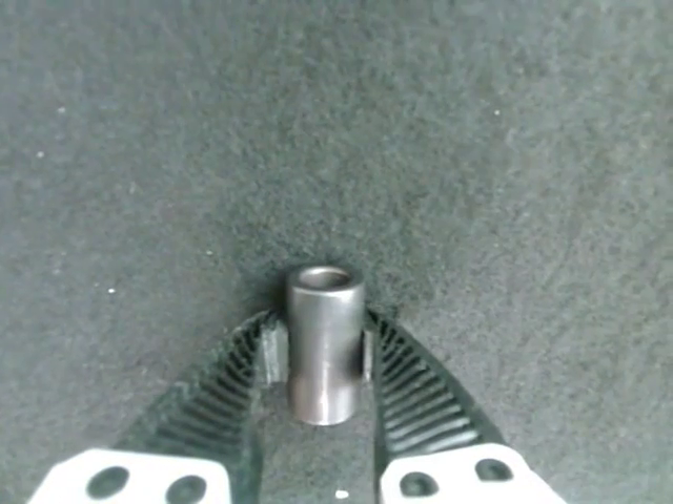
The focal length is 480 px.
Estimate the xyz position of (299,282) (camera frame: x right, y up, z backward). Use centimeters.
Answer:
(-0.8, -0.9, -11.3)

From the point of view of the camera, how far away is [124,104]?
11.4 centimetres

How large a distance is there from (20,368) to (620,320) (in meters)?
0.171

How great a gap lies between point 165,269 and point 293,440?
0.212ft

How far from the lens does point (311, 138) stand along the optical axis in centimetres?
11.8

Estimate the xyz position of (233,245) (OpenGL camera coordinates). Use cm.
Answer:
(-2.6, 0.0, -12.5)

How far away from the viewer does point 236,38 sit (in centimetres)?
11.1

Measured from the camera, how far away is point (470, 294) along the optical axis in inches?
5.19

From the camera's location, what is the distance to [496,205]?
0.126 metres

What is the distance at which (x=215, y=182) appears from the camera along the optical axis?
0.394 ft

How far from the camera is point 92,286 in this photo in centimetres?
12.8

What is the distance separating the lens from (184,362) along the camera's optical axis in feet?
0.445

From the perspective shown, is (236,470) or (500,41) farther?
(500,41)

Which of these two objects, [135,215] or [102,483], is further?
[135,215]

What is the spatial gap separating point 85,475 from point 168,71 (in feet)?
0.280

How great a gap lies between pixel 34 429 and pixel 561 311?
0.157 metres

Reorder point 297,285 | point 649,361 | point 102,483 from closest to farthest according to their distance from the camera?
point 102,483 < point 297,285 < point 649,361

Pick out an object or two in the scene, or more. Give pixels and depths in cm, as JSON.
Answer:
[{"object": "dark metal sleeve", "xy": [324, 316], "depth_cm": 11.1}]
